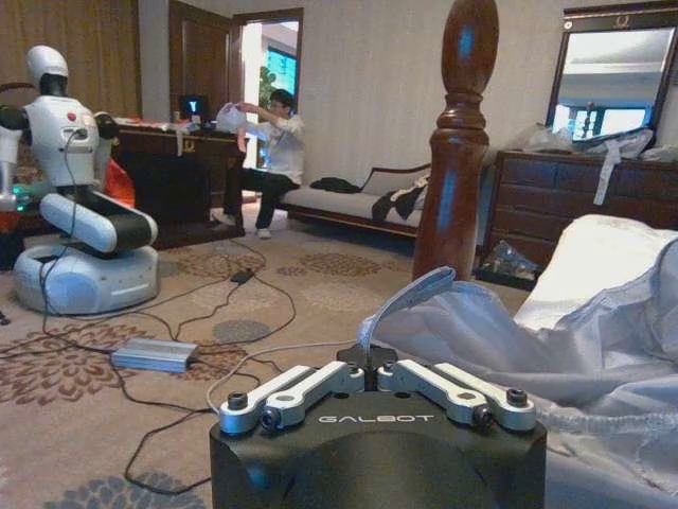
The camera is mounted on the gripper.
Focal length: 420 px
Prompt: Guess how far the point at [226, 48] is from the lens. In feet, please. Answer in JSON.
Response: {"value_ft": 14.5}

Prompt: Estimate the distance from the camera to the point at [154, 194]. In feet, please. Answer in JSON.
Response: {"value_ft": 9.4}

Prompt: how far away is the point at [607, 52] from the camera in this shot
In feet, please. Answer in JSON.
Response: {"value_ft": 9.5}

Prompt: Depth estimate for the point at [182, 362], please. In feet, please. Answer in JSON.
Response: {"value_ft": 4.7}

